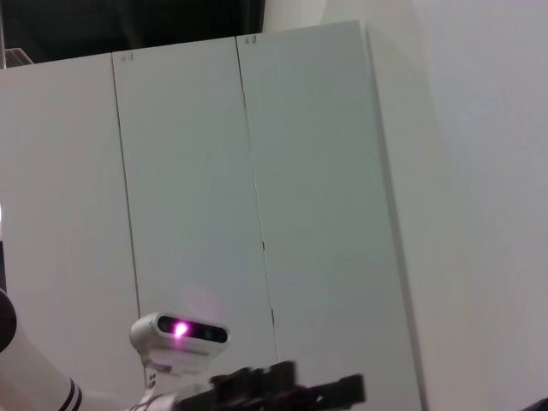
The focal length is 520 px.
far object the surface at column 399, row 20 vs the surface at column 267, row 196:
the surface at column 267, row 196
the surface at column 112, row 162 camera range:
4.8 ft
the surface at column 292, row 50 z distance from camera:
5.0 ft
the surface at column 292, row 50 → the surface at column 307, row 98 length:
0.5 ft
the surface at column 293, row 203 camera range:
4.7 ft
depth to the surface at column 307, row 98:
4.9 ft
